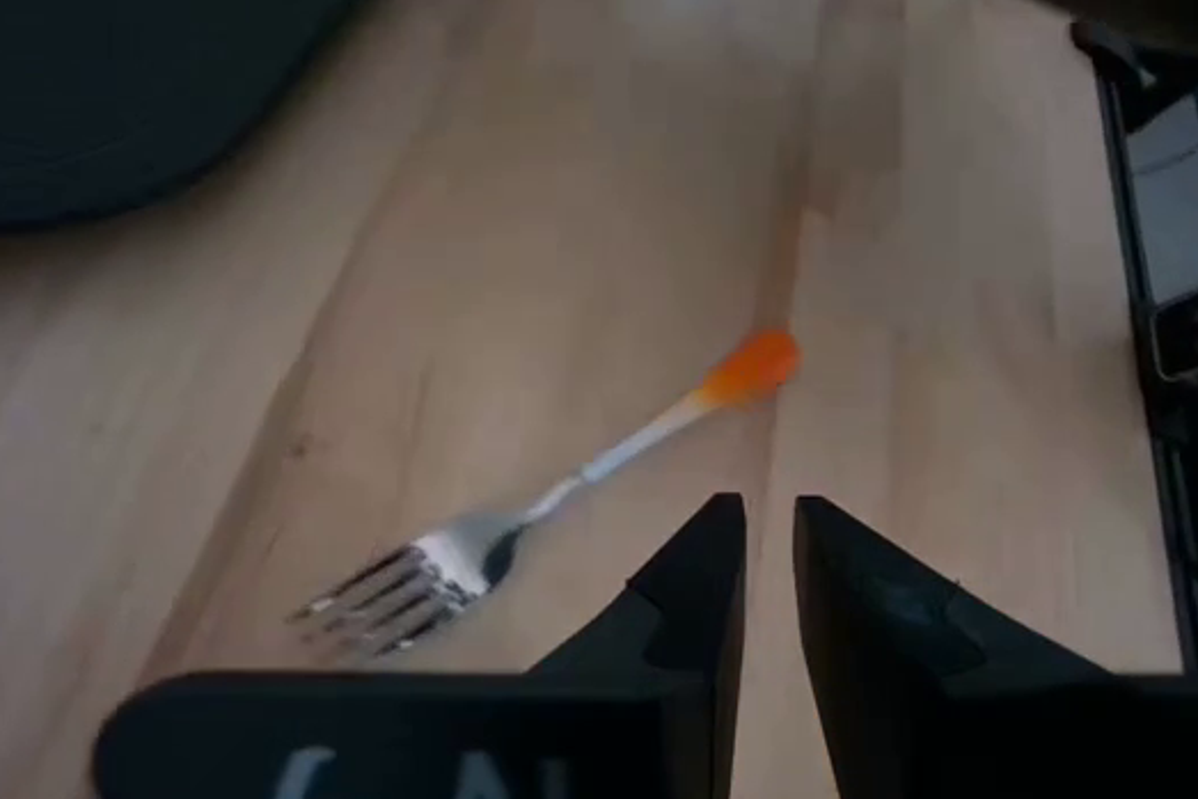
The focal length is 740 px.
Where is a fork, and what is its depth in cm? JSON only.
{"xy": [424, 582], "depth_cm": 18.8}
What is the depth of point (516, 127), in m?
0.255
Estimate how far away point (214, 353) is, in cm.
18.5
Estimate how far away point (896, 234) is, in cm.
32.7
